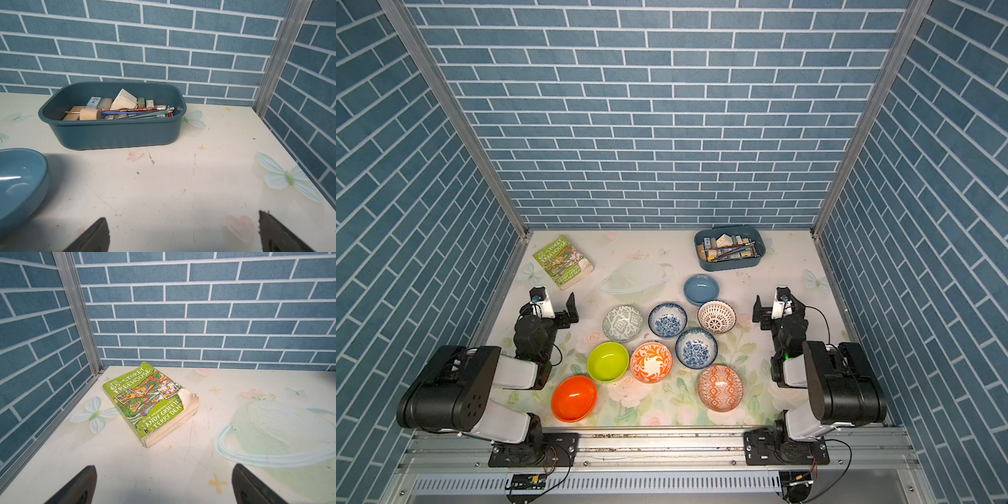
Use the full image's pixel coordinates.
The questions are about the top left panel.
Input: Tell me how far into the scene the spot at <45, 90> sits, measured from the camera.
Output: 0.507 m
Input: Tell which is farther away: the spot at <232, 40> or the spot at <264, 233>.
Output: the spot at <232, 40>
Input: Which is the more faraway one, the spot at <151, 2> or the spot at <54, 113>?
Output: the spot at <151, 2>
Input: Let me know the depth of the spot at <92, 202>.
Output: 0.213 m
Input: From the camera, how far is the spot at <75, 70>?
Output: 0.472 m
Input: Taking depth into account, what's the distance between the spot at <264, 233> and the spot at <151, 2>?
Output: 0.440 m
